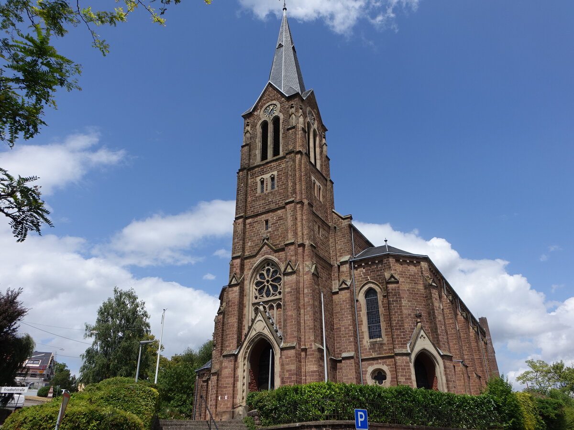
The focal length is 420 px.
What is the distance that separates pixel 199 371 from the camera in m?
36.7

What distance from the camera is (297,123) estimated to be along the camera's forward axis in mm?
34938

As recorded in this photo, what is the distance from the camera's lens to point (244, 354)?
27.3 metres

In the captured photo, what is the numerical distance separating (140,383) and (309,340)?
10.6m

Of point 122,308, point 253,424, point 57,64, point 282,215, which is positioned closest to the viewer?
point 57,64

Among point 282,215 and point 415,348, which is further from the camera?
point 282,215

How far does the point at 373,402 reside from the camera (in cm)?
1948

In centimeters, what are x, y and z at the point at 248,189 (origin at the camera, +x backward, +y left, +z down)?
(-3462, 317, -211)

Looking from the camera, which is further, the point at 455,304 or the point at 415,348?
the point at 455,304

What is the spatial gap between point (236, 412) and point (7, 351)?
20.3m

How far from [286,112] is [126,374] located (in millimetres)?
31276

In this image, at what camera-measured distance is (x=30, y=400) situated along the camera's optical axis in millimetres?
53969

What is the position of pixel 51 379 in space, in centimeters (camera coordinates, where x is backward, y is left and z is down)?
(-7981, 4466, 3130)

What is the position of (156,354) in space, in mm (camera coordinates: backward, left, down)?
(-58312, 18090, 19352)

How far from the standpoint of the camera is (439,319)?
92.9 ft

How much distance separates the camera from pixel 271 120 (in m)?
37.1

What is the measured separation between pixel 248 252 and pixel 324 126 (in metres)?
16.0

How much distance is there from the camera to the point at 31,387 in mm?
78000

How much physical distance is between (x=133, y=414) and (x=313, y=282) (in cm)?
1431

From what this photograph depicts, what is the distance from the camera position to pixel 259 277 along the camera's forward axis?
99.7 ft

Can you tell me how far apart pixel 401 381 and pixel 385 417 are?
674cm

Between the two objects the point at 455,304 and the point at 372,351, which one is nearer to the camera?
the point at 372,351

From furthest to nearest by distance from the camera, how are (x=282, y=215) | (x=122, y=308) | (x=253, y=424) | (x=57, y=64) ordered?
(x=122, y=308) → (x=282, y=215) → (x=253, y=424) → (x=57, y=64)
